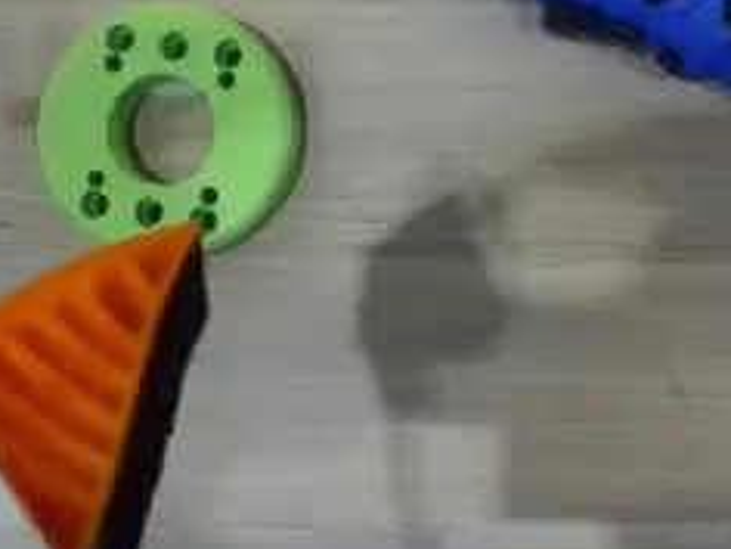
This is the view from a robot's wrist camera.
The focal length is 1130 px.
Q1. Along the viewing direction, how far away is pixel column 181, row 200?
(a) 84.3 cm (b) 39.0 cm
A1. (b) 39.0 cm

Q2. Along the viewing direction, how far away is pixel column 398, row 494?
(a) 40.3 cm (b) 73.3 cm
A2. (a) 40.3 cm

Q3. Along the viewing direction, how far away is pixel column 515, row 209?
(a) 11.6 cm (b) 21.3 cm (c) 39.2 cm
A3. (c) 39.2 cm

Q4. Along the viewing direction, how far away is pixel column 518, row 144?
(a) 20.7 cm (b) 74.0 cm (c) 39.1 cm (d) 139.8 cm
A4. (c) 39.1 cm

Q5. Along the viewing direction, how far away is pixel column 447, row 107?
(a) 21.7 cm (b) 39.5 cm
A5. (b) 39.5 cm

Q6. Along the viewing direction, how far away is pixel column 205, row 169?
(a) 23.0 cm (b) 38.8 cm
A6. (b) 38.8 cm

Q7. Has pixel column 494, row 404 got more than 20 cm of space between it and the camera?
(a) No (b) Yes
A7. (b) Yes

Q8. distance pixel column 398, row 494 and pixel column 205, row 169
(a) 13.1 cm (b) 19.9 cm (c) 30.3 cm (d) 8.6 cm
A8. (a) 13.1 cm

